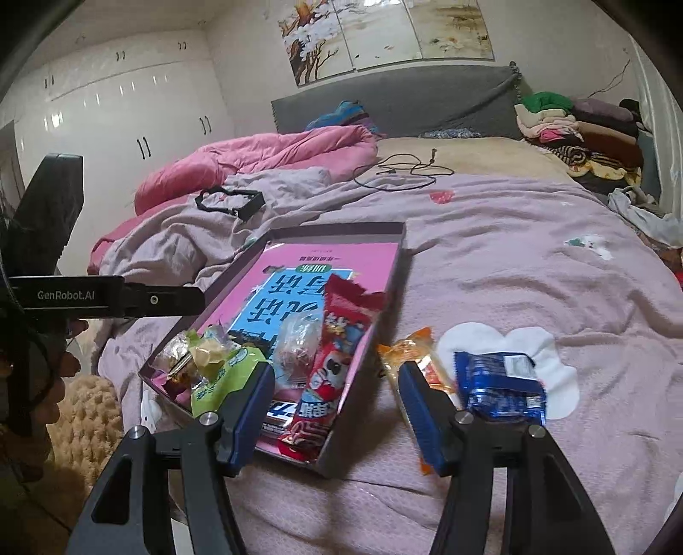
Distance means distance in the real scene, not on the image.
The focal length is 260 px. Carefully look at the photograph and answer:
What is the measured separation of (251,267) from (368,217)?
19.8 centimetres

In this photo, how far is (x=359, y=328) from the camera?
5.58 inches

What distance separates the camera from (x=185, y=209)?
460mm

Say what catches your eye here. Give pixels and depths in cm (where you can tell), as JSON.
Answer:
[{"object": "lilac quilt", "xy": [534, 265], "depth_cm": 23.4}, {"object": "shallow purple box", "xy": [386, 280]}, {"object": "blue packet", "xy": [499, 384], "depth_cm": 14.1}, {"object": "green packet", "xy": [225, 375], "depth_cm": 17.3}, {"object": "red snack packet", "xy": [331, 362], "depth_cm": 14.0}, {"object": "orange packet", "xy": [420, 362]}]

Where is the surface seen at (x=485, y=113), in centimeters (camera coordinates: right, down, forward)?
(106.9, -134.5, 131.9)

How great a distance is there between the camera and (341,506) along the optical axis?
127 mm

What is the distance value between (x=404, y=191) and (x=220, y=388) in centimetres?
51.1

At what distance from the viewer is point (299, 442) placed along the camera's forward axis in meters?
0.133

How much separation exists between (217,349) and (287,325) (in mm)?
62

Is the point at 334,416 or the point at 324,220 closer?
the point at 334,416

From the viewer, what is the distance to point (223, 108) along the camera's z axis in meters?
2.216

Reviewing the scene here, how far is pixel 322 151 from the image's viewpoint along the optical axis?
88.8 cm

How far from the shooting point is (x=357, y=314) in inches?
5.57

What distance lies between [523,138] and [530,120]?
0.804 feet

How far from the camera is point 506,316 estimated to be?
0.647 feet

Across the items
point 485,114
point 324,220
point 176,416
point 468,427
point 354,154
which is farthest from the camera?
point 485,114

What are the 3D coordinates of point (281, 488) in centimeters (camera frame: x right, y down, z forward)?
(-3.9, 13.1, 14.3)

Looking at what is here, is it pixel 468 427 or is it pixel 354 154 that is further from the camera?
pixel 354 154
